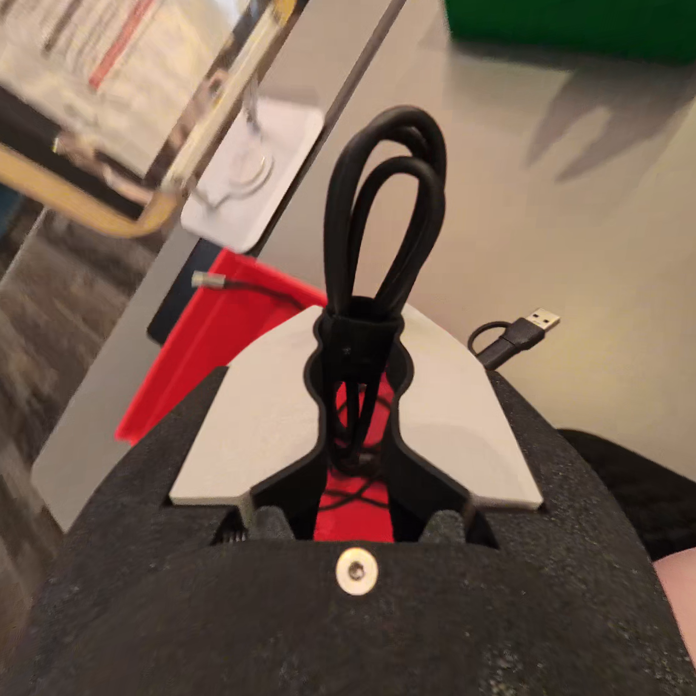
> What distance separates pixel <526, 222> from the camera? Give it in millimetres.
Approximately 335 millimeters
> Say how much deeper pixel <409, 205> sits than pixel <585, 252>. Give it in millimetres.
Approximately 80 millimeters
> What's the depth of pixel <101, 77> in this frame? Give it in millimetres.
Approximately 286 millimeters
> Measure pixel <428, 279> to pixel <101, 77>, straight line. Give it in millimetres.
Approximately 342 millimeters
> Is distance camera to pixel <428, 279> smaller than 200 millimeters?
No
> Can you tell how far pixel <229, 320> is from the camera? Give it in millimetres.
Approximately 384 millimeters
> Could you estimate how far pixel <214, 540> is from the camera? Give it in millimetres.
Approximately 59 millimeters
